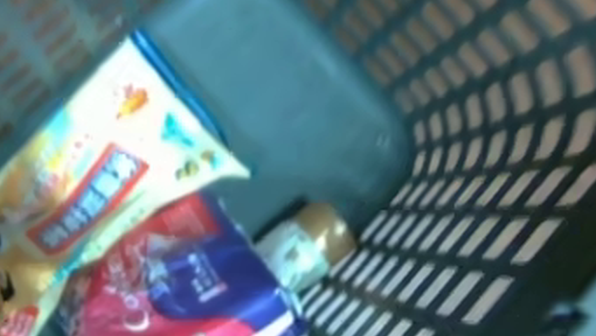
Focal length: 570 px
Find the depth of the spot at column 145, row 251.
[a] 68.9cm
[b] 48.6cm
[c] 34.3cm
[c]
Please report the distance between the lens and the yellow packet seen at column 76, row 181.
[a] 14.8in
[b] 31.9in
[a]
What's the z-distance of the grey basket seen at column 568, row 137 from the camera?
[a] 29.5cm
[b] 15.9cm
[a]
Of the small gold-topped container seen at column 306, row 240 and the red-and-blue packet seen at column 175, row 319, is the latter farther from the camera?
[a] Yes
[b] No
[b]
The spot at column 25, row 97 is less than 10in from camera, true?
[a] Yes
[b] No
[b]
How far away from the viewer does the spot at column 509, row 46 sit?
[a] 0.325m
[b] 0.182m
[a]
